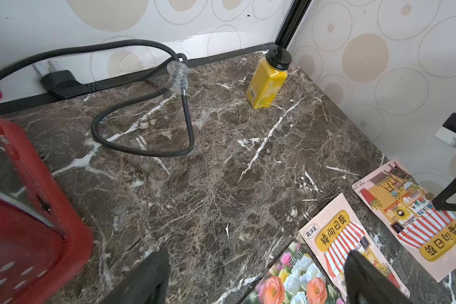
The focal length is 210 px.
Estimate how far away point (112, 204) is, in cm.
23.9
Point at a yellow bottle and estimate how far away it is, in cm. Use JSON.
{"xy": [269, 76], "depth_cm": 34.3}
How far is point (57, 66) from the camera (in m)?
0.28
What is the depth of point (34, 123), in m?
0.25
